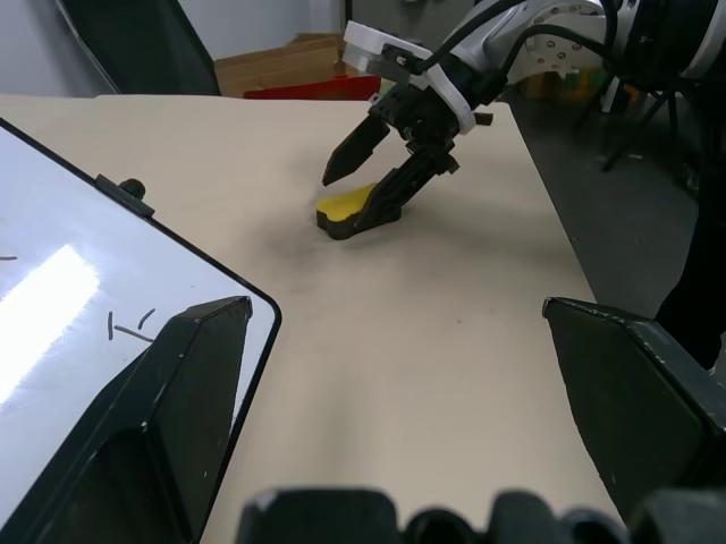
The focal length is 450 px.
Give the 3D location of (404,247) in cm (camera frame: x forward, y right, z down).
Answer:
(36.7, 3.4, -2.2)

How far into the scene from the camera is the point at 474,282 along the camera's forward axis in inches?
13.17

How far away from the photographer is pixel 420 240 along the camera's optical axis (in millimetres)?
376

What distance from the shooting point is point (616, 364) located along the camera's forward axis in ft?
0.247

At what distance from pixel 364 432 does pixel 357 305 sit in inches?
3.92

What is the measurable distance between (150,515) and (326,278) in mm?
278

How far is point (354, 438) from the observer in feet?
0.773

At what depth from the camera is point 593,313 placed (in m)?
0.084

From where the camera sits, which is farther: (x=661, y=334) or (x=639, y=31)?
(x=639, y=31)

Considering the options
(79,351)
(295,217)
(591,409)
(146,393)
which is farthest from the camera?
(295,217)

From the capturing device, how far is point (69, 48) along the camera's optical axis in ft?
3.272

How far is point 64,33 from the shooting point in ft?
3.224

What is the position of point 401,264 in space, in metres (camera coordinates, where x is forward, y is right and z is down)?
(0.352, 0.030, -0.007)

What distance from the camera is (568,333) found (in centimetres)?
9.3

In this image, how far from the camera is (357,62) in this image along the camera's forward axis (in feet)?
0.989

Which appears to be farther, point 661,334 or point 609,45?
point 609,45

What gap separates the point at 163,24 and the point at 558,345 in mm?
1092

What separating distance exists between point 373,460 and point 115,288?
14.7 centimetres

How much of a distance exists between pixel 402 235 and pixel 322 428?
19.2 cm

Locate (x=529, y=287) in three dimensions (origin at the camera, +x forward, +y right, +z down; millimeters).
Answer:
(331, 123, 10)

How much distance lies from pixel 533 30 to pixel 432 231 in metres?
0.165

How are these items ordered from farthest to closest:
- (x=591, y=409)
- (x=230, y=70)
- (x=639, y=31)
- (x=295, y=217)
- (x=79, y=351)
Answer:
(x=230, y=70) > (x=295, y=217) > (x=639, y=31) > (x=79, y=351) > (x=591, y=409)

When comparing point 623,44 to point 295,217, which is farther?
point 295,217
